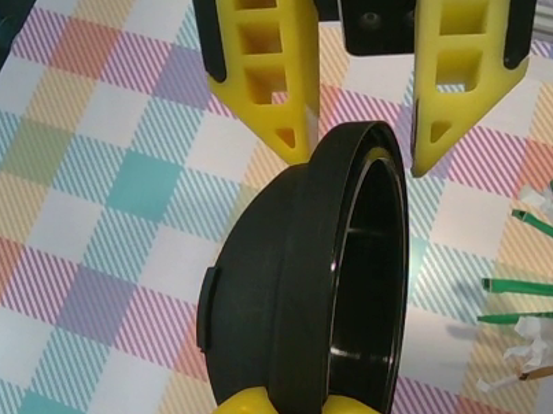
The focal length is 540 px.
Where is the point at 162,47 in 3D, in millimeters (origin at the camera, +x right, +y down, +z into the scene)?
(-169, -238, 819)

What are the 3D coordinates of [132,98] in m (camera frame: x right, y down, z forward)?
(-0.210, -0.159, 0.800)

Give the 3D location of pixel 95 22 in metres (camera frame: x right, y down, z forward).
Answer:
(-0.278, -0.283, 0.846)

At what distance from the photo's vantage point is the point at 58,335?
715 mm

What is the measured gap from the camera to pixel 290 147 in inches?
5.70

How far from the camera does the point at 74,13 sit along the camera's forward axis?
0.856 m

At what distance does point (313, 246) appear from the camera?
0.082 m

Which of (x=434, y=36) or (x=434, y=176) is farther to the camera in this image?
(x=434, y=176)

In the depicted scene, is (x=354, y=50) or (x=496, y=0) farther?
(x=354, y=50)

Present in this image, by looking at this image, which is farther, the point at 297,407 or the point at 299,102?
the point at 299,102

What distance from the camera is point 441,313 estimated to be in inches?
26.34

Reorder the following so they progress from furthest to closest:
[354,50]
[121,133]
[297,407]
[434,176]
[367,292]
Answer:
[121,133]
[434,176]
[354,50]
[367,292]
[297,407]

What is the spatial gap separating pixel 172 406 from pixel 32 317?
227 mm

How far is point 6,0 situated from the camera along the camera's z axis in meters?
2.796

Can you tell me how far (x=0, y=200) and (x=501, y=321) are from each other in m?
0.677

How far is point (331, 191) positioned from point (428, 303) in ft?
2.057

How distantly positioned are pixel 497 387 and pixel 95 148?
0.625m

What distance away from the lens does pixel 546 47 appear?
0.751 metres

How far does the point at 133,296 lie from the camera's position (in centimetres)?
71.8

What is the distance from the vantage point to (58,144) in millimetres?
794

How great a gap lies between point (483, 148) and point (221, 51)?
65.4cm

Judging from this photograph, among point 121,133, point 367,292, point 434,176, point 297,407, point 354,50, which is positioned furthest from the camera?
point 121,133

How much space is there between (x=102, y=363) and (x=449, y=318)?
449 millimetres
